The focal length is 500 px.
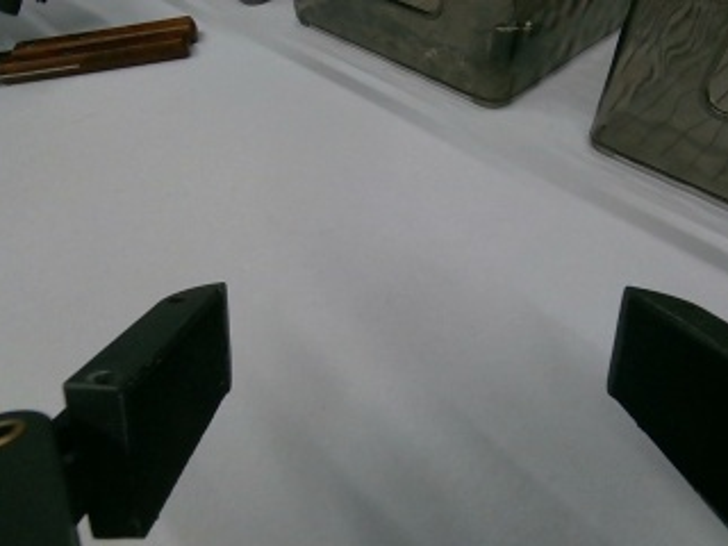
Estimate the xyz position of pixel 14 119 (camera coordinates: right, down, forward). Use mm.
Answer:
(-172, -76, 243)

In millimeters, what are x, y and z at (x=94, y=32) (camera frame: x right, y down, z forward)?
(-151, -134, 277)

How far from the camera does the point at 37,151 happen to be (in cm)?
22.4

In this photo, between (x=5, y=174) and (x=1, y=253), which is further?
(x=5, y=174)

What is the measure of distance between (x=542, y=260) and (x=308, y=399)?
87mm

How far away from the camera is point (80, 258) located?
178 millimetres

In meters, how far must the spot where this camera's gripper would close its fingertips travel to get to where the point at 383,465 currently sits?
0.043

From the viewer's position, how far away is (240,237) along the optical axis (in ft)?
0.585

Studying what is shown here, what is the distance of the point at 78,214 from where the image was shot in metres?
0.193

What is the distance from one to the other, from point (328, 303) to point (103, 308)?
0.074 meters

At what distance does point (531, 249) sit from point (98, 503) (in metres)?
0.140

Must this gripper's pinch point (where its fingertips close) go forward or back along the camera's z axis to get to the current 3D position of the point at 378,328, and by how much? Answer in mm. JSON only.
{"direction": "forward", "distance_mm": 36}

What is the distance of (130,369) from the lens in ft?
0.218

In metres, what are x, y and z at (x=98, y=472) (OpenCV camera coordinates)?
(-0.035, 0.026, 0.065)

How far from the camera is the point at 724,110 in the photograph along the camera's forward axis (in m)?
0.160

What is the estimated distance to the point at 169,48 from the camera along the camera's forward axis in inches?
10.56

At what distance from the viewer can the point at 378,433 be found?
12.8 cm

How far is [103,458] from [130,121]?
209mm

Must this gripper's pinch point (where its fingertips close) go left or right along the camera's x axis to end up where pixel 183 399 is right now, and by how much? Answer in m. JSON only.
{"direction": "left", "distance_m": 0.039}

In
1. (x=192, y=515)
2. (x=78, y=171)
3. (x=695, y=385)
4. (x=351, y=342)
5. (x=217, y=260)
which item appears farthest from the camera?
(x=78, y=171)

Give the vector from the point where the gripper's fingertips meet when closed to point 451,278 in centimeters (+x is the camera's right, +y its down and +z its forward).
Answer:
(1.8, -0.5, 4.7)

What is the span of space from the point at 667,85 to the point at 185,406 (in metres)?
0.182

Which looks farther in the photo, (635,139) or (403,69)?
(403,69)

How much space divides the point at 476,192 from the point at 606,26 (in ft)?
0.473

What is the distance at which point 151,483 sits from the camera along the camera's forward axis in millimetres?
69

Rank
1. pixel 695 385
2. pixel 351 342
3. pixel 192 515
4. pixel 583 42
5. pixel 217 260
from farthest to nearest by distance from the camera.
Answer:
1. pixel 583 42
2. pixel 217 260
3. pixel 351 342
4. pixel 192 515
5. pixel 695 385

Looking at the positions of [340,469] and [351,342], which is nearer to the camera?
[340,469]
